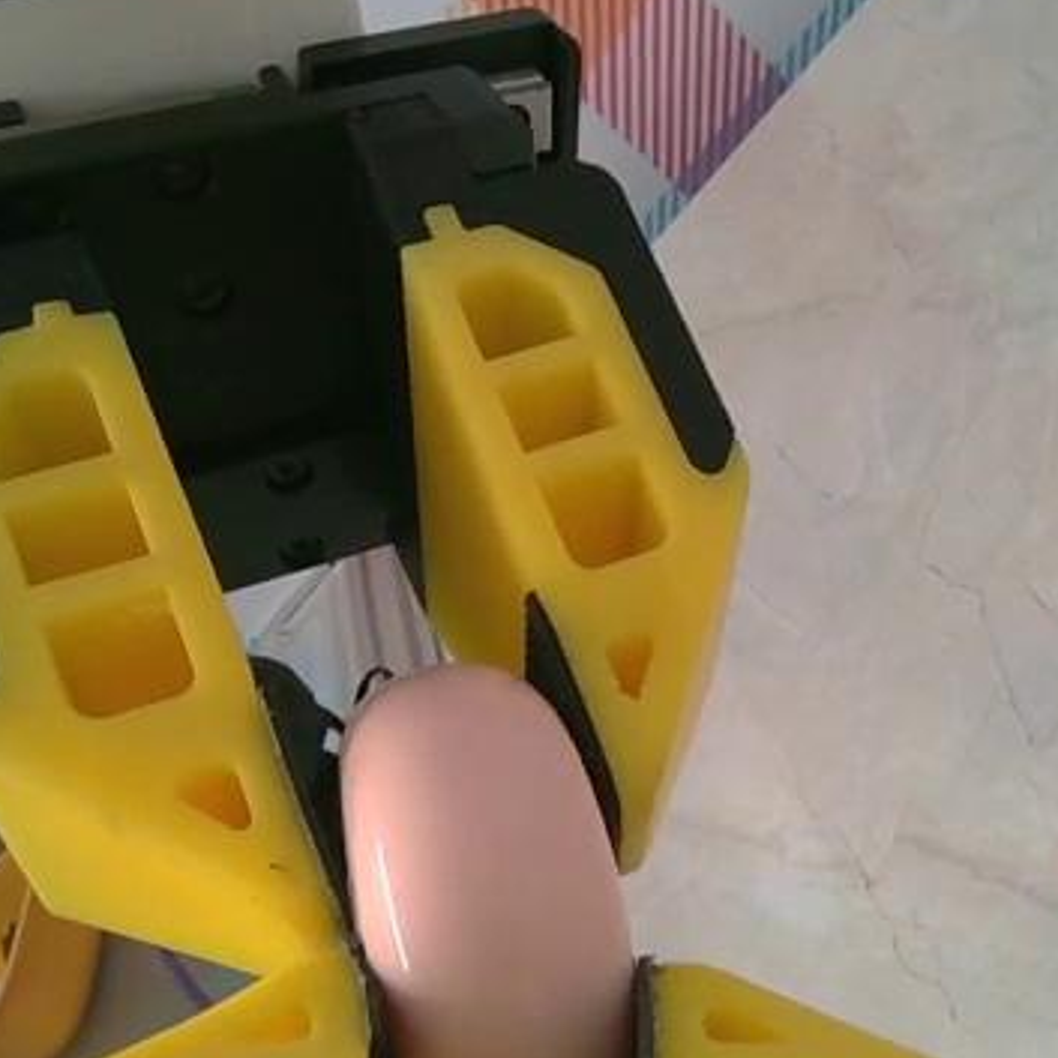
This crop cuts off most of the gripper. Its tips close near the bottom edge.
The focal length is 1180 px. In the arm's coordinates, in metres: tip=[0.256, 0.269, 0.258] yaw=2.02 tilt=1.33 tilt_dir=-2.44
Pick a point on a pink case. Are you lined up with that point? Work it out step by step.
Pink case: pixel (481, 948)
Spot straight below the gripper: (514, 1032)
Gap right in the picture ≈ 0.010 m (as if seen from straight overhead; perspective puts the point's pixel left of the landing spot)
Gap up in the picture ≈ -0.002 m
Picture right, in the arm's axes = (cos(yaw), sin(yaw)) = (cos(2.02), sin(2.02)) = (-0.434, 0.901)
Picture up, in the arm's axes = (-sin(yaw), cos(yaw)) = (-0.901, -0.434)
Move = gap right × picture right + gap up × picture up = 0.010 × (-0.434, 0.901) + (-0.002) × (-0.901, -0.434) = (-0.003, 0.010) m
Goal = tip + move = (0.256, 0.269) + (-0.003, 0.010) = (0.253, 0.279) m
Length of the move = √((-0.003)² + 0.010²) = 0.010 m
Lined up (within 0.02 m)? 0.010 < 0.02, so yes
